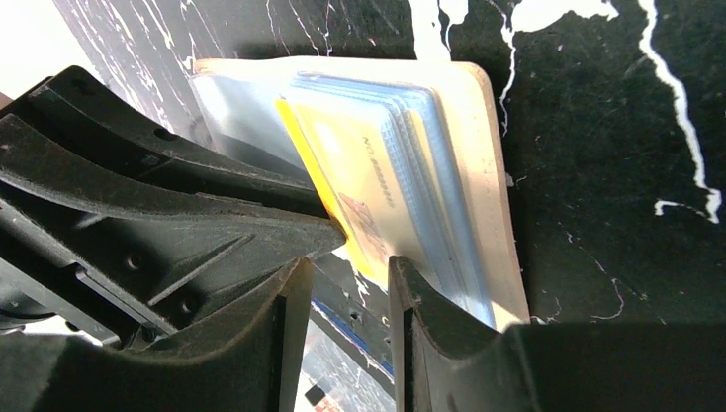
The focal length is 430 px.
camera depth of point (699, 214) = 0.075 m
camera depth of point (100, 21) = 0.359 m
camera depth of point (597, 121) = 0.080 m
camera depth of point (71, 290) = 0.160 m
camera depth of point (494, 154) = 0.097 m
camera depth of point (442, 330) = 0.079 m
